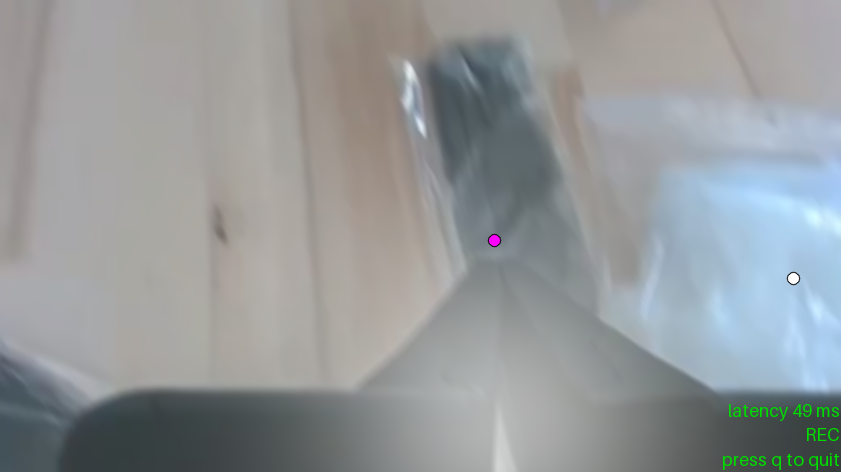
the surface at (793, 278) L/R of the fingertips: right
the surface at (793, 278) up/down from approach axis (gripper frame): down by 0.5 cm
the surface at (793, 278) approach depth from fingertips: 0.7 cm
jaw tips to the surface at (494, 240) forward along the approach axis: 2.1 cm
